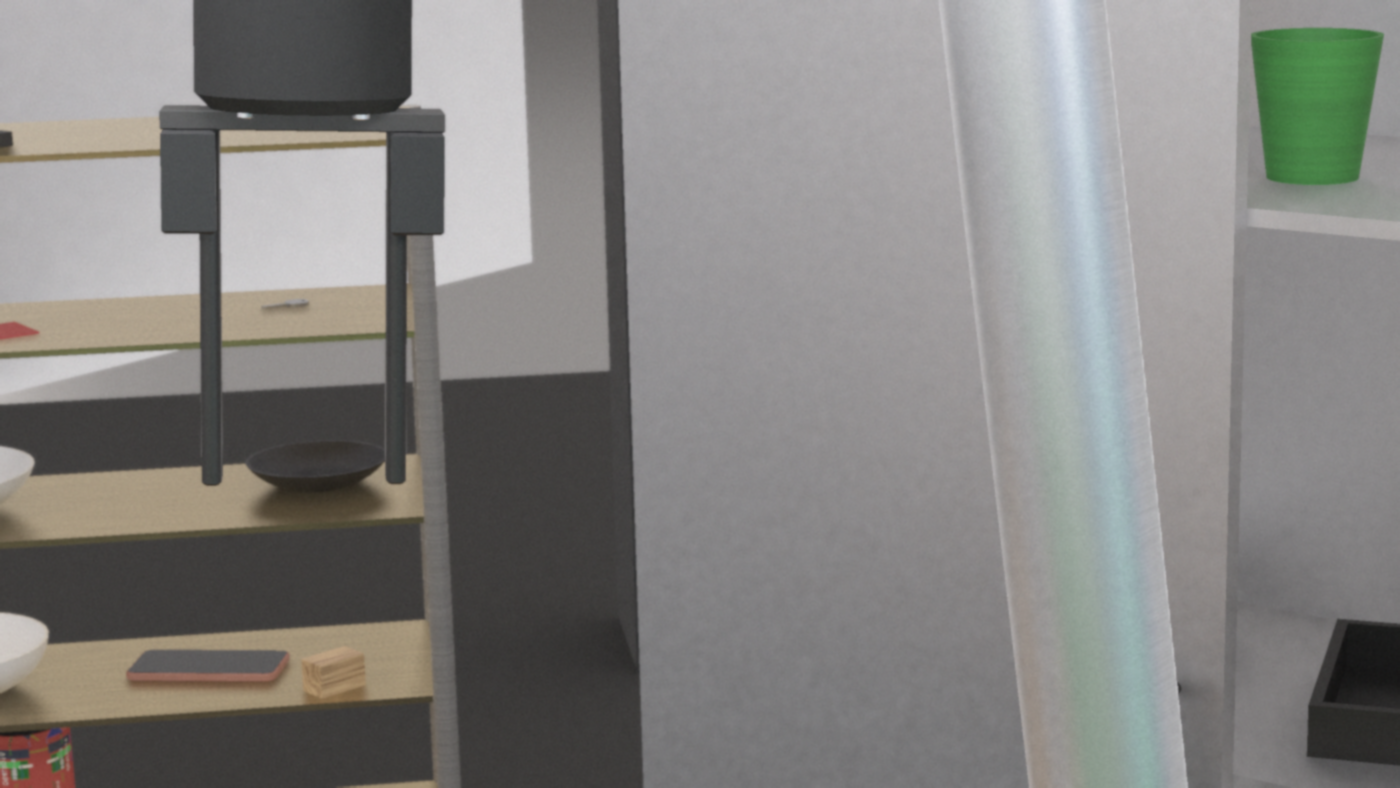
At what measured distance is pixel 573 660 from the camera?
11.697ft

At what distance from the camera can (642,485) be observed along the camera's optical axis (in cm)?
164.4

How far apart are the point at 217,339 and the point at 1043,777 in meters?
0.29

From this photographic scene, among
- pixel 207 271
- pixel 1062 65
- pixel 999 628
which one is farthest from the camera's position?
pixel 999 628

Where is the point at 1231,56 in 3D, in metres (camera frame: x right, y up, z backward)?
(0.270, 0.172, -1.342)

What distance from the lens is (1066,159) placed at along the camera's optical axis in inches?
25.92

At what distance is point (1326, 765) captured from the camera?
145.3 cm

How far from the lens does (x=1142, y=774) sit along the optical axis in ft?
2.26

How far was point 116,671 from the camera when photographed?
2.52 meters

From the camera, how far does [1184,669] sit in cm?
143.2

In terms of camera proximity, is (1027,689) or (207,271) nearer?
(1027,689)

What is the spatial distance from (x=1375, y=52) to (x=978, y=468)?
0.31 meters

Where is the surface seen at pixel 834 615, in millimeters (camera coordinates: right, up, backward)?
(80, -132, -1572)

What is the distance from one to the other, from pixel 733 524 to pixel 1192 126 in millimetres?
401

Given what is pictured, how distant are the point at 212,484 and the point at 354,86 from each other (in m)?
0.13

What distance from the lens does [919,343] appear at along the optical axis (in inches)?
58.85

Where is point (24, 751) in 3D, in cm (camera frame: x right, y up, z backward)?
(-64.5, -34.1, -251.8)

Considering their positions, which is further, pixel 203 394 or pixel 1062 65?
pixel 203 394

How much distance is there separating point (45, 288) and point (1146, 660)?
4.76 meters

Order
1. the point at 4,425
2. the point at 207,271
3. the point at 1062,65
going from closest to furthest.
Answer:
the point at 1062,65
the point at 207,271
the point at 4,425

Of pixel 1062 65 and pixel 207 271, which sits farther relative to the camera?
pixel 207 271

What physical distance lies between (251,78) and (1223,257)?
71.7 centimetres

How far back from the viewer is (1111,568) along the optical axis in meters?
0.68
